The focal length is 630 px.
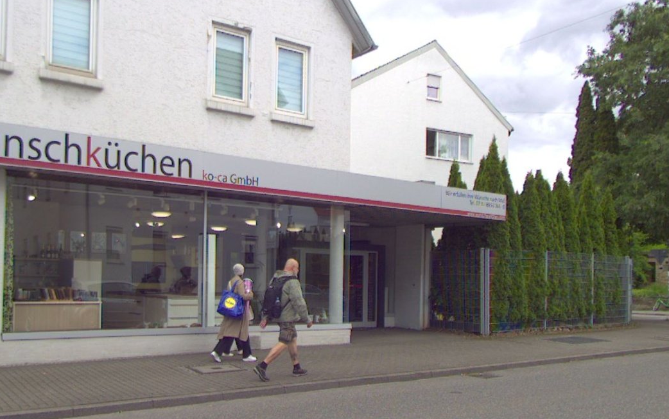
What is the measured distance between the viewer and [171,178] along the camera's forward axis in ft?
34.8

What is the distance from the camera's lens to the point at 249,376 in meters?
8.86

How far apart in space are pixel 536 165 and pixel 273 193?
9397 millimetres

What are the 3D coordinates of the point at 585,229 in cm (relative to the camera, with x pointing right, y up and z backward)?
(745, -65, -2021)

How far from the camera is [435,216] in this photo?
17282mm

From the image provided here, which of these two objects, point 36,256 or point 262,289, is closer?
point 262,289

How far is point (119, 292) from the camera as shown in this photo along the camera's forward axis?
47.3ft

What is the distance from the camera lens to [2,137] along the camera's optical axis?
8.81 m

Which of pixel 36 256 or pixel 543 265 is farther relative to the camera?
pixel 543 265

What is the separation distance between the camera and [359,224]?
2021 cm

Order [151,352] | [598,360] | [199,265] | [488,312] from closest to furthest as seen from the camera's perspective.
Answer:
[151,352] → [199,265] → [598,360] → [488,312]

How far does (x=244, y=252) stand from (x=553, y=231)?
8.88 metres

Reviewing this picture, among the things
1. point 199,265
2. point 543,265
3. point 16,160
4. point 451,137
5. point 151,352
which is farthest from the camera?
point 451,137

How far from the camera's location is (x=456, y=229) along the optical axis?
57.9 feet

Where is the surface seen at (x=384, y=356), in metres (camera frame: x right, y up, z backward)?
(0.88, -2.54, -11.36)

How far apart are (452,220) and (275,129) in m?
6.51

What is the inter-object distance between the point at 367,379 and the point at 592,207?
1307 cm

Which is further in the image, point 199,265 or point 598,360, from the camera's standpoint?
point 598,360

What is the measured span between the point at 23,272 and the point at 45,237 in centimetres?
89

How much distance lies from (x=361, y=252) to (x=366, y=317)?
5.90ft

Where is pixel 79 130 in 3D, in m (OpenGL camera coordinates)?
(-4.21, 1.27, -10.14)

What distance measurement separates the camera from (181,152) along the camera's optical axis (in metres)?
10.8

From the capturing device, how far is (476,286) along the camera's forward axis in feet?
54.8
